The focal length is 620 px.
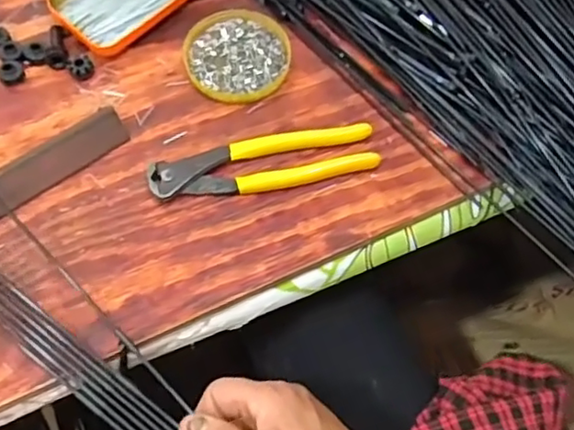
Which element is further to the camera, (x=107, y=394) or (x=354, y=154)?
(x=354, y=154)

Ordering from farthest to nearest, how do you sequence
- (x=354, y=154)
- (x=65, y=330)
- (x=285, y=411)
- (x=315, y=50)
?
(x=315, y=50), (x=354, y=154), (x=65, y=330), (x=285, y=411)

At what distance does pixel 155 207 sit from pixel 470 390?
0.280 m

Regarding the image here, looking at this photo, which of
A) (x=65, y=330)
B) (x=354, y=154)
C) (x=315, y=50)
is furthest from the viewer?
(x=315, y=50)

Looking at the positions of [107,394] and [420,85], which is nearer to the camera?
[107,394]

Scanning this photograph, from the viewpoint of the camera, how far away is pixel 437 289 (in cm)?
130.4

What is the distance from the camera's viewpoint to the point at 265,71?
0.492 metres

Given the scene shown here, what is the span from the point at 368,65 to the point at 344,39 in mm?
30

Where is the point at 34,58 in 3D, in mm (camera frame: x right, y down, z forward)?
(-199, -123, 488)

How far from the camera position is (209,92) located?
1.582ft

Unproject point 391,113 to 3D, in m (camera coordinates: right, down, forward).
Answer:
(0.083, -0.080, 0.486)

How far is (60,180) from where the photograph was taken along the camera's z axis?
0.444 metres

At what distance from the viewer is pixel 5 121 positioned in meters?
0.468

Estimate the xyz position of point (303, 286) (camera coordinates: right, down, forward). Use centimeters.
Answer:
(1.2, 5.1, 44.5)

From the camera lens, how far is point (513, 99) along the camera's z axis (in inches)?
18.39

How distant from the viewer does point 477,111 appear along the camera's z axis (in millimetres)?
473

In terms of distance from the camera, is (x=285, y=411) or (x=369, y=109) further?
(x=369, y=109)

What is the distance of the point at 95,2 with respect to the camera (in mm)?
510

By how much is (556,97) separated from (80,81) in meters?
0.368

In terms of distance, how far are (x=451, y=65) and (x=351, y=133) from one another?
0.097 metres

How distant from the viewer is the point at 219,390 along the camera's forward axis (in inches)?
14.93

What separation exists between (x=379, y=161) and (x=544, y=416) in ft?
0.794

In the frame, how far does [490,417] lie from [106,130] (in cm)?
36.1
